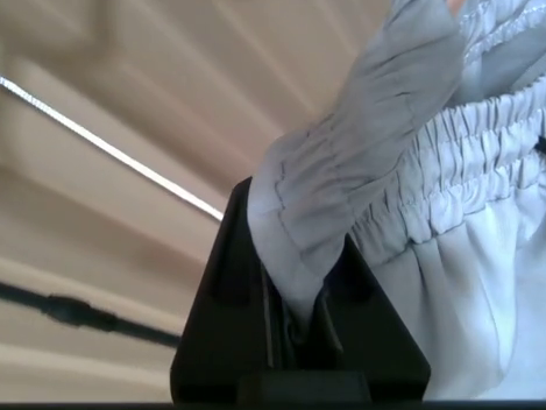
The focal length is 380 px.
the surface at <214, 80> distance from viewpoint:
55.4 centimetres
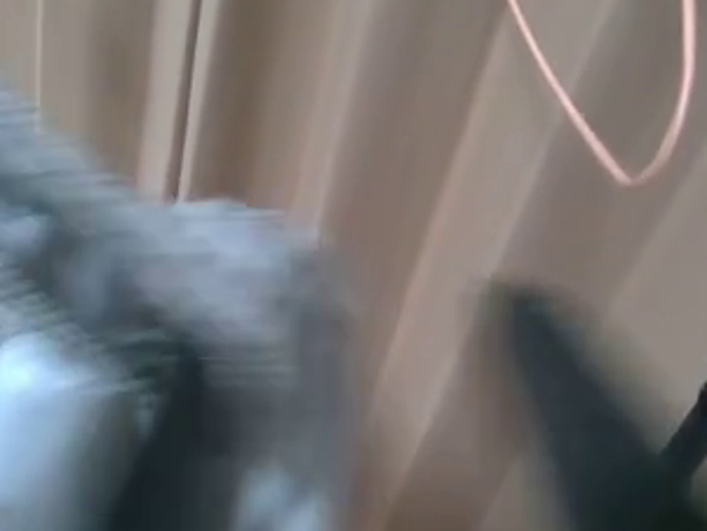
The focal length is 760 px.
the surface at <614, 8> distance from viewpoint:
58.4 centimetres
